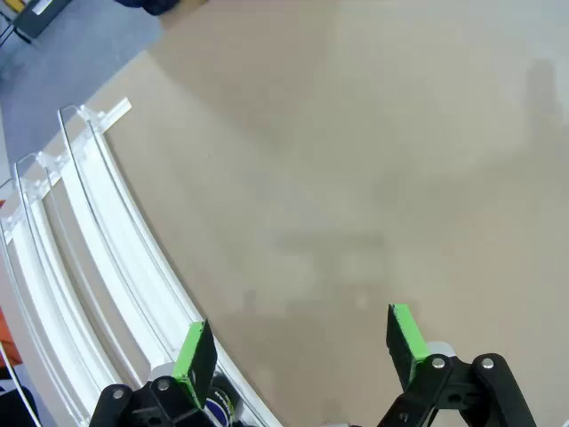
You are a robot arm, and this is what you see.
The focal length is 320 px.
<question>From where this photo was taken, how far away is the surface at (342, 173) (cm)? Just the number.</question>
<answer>25.1</answer>
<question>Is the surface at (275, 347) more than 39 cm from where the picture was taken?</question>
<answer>no</answer>
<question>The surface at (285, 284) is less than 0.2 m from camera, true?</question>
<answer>no</answer>
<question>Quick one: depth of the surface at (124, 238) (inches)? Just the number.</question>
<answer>10.6</answer>
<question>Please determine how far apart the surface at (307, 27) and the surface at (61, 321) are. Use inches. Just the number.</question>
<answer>15.3</answer>
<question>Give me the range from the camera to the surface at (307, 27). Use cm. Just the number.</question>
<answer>27.6</answer>
